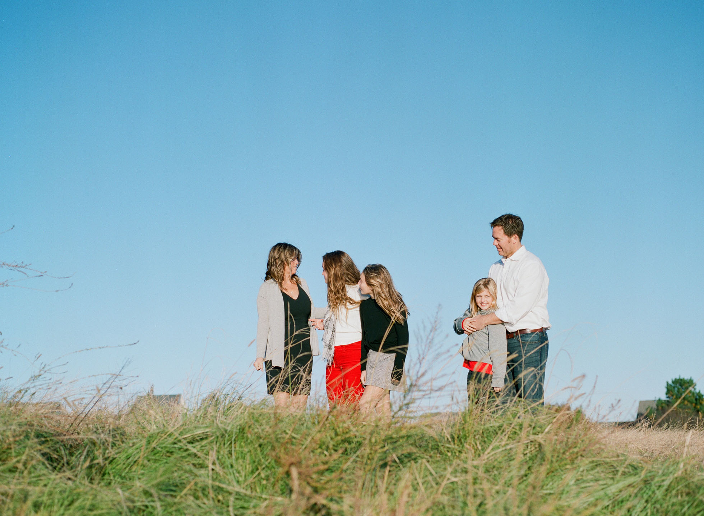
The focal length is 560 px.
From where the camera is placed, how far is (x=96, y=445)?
11.1ft

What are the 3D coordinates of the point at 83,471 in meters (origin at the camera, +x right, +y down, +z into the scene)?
(-1.48, 1.17, 3.05)

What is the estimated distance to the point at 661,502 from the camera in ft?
9.81

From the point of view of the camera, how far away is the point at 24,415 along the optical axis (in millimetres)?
3471

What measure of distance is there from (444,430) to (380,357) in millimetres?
1666

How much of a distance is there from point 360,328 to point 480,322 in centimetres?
117

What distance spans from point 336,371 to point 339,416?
2249mm

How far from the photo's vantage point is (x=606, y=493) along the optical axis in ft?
9.82

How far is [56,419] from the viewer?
3.68m

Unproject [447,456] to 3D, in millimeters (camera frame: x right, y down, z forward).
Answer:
(563, 1174, 3289)

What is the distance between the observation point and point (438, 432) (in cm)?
354

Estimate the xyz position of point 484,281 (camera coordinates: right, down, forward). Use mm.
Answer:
(1330, 231, 5582)

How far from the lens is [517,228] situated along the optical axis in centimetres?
552

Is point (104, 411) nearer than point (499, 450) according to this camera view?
No

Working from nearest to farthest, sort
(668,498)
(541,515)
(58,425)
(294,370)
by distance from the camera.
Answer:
1. (541,515)
2. (668,498)
3. (58,425)
4. (294,370)

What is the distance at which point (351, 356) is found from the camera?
5.47m

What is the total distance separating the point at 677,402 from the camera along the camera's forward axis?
133 inches

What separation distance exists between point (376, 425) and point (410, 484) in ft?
2.11

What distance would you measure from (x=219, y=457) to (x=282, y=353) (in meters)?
2.66

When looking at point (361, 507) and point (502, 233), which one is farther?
point (502, 233)

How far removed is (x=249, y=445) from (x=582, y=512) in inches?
69.2

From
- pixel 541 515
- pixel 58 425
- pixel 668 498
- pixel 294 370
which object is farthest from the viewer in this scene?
pixel 294 370

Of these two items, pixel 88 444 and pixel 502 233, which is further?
pixel 502 233
